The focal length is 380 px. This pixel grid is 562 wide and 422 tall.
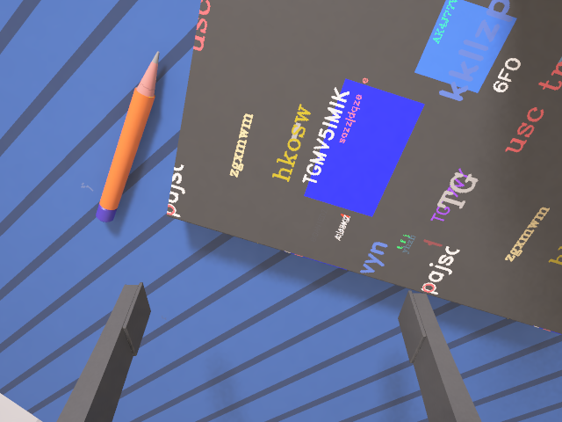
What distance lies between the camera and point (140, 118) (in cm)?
15.9

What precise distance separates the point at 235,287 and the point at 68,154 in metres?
0.105

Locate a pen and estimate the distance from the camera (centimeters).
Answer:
[128, 142], 16.4 centimeters

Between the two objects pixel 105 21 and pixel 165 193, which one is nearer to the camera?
pixel 105 21

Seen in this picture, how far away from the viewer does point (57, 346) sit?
0.242 m

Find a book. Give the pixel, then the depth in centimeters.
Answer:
(385, 141), 14.2 centimeters

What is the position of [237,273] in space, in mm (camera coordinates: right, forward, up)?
(-23, 201, -33)

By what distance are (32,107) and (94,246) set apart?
0.242 feet

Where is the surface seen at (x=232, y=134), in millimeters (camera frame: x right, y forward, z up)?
(-19, 147, 29)

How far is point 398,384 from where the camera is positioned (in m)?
0.227

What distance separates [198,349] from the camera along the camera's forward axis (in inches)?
9.07

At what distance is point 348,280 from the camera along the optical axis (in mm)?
196

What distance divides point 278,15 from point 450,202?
9.5 cm

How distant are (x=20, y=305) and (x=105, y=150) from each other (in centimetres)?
12.5

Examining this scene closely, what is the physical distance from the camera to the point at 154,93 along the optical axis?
0.530 ft

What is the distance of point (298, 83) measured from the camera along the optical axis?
13.6cm

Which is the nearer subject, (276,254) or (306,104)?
(306,104)

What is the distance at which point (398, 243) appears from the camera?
162 millimetres

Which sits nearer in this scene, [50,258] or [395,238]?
[395,238]
